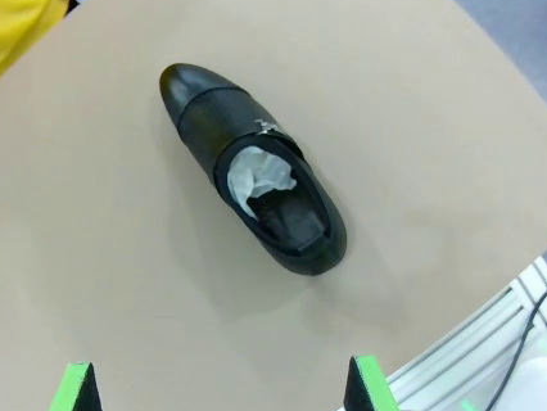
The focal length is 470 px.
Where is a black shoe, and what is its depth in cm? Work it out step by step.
Location: (220, 121)
Edge pixels: (217, 189), (292, 139)
Span in pixels = sqrt((292 - 217)**2 + (189 - 139)**2) = 90 px
Actual span ~ 7.9 cm
Depth = focal length * actual span / span in pixels = 470 * 7.9 / 90 = 41.3 cm
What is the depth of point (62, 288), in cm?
52.9
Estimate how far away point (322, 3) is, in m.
0.481
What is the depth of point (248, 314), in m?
0.467
